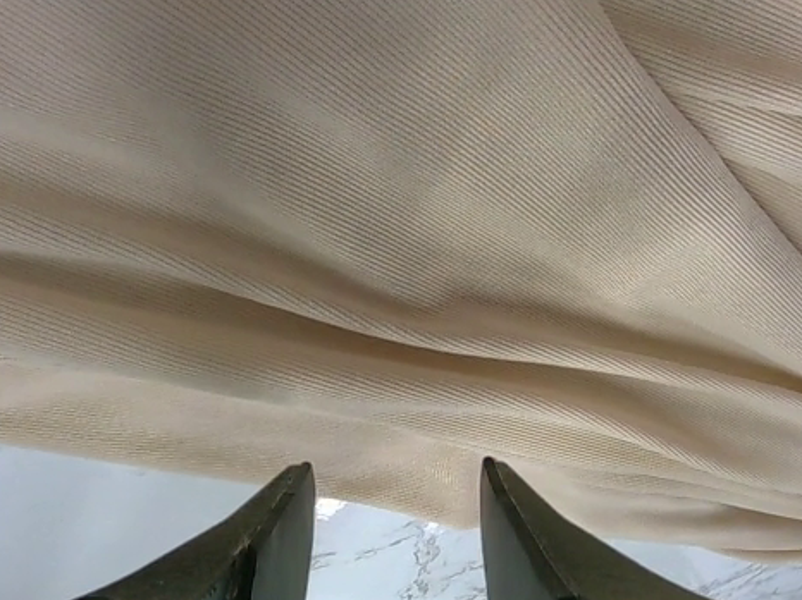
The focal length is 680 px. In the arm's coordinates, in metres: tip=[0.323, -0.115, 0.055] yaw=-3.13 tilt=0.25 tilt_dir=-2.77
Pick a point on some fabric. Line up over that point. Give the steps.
Fabric: pixel (599, 234)
Spot straight below the gripper: (366, 388)
Error right in the image ≈ 0.057 m
Error up in the image ≈ 0.033 m
Image right, in the arm's axes = (cos(yaw), sin(yaw)) = (cos(-3.13), sin(-3.13)) = (-1.000, -0.012)
Image up, in the arm's axes = (-sin(yaw), cos(yaw)) = (0.012, -1.000)
Move = error right * image right + error up * image up = 0.057 * (-1.000, -0.012) + 0.033 * (0.012, -1.000) = (-0.057, -0.034) m
New position = tip + move = (0.323, -0.115) + (-0.057, -0.034) = (0.266, -0.149) m
Length of the move = sqrt((-0.057)^2 + (-0.034)^2) = 0.066 m
Lined up before moving (within 0.02 m)? 0.066 >= 0.02, so no
